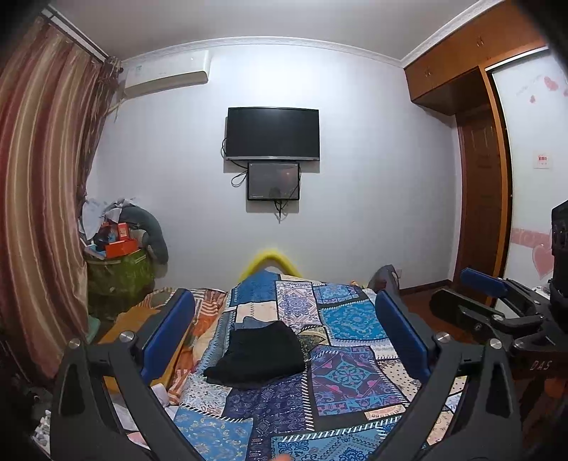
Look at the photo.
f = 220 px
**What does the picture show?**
A gripper reaches over a bed with a patchwork-patterned cover and a folded dark cloth, in a room with striped curtains, wall-mounted screens and an air conditioner.

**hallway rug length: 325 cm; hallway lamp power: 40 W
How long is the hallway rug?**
The hallway rug is 325 cm long.

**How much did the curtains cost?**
I can't tell the price of the curtains from the photo.

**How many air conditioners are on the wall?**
One

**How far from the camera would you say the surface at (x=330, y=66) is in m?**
1.61 m

